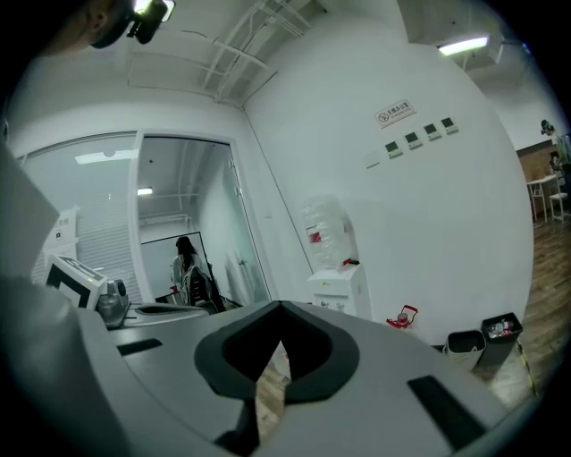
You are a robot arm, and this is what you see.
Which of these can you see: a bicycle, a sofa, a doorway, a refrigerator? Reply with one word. Doorway
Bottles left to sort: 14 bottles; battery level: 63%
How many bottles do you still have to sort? I still have 14 bottles to sort.
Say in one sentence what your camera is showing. It's a fisheye view of a white-walled office with a water dispenser against the wall, two bins on the floor and a glass-fronted room on the left.
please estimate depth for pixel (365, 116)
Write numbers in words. twenty-six inches
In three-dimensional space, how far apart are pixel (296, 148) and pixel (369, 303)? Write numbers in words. fifty-four inches
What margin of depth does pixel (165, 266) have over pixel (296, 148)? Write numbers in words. twenty-four inches
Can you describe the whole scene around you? I'm in a bright office with white walls, seen through a wide round lens, with grey and black gripper parts close to the camera. A water dispenser with a large clear bottle stands by the wall, with a small red item and two dark bins to its right. On the left, a person with long dark hair is visible through the doorway of a glass-fronted room, and on the far right there is a wooden floor with a table and chair.
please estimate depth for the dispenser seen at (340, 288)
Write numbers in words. twenty-seven inches
